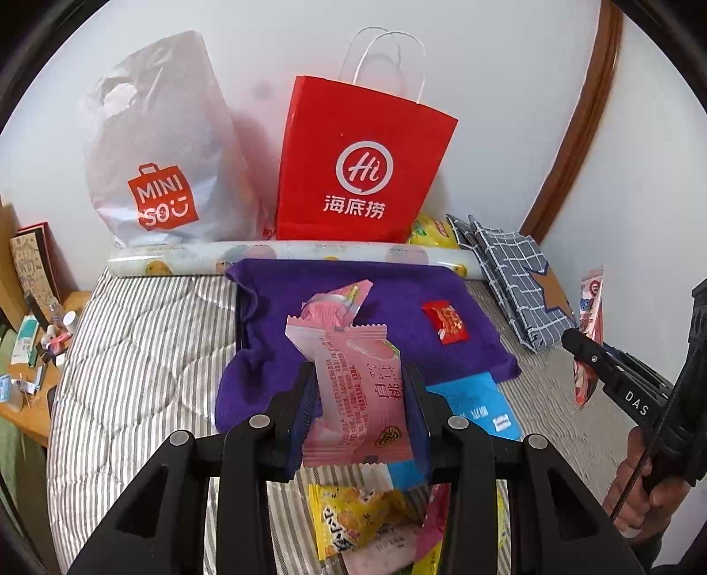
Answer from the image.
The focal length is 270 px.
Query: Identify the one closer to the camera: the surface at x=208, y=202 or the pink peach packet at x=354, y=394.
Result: the pink peach packet at x=354, y=394
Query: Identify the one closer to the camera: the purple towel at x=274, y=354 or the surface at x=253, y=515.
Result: the surface at x=253, y=515
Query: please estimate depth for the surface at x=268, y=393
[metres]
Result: 0.237 m
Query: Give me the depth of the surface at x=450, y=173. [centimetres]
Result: 52.4 cm
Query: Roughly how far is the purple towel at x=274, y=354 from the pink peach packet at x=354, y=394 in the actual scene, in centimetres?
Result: 19.8 cm
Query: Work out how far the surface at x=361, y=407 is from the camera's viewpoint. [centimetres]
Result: 10.4 cm
